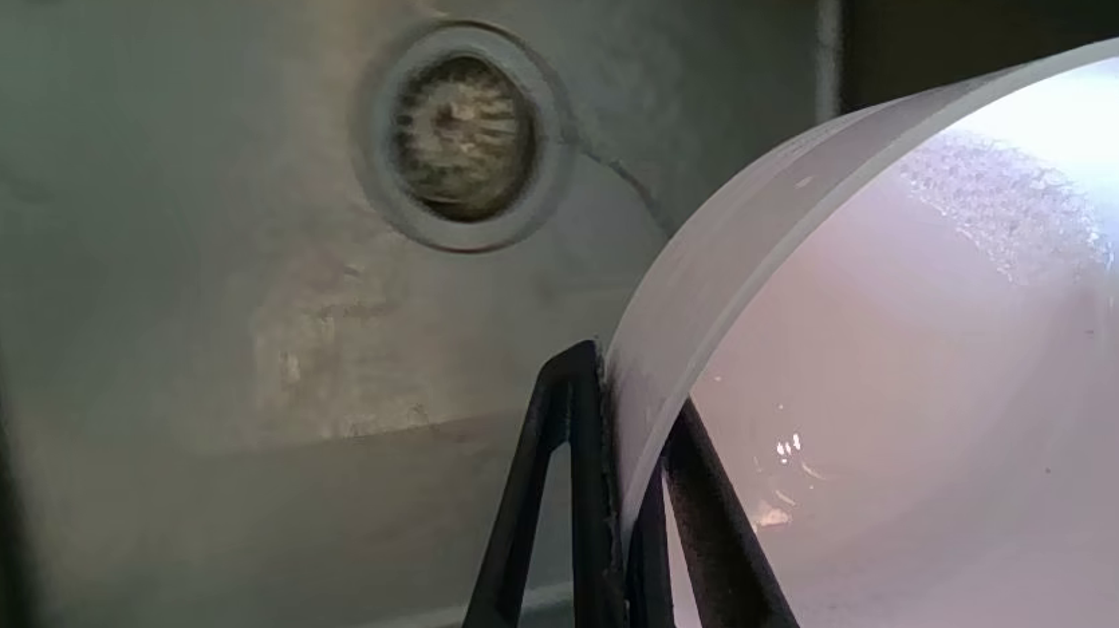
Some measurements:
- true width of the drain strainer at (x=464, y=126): 12 cm
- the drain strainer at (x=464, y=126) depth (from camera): 47 cm
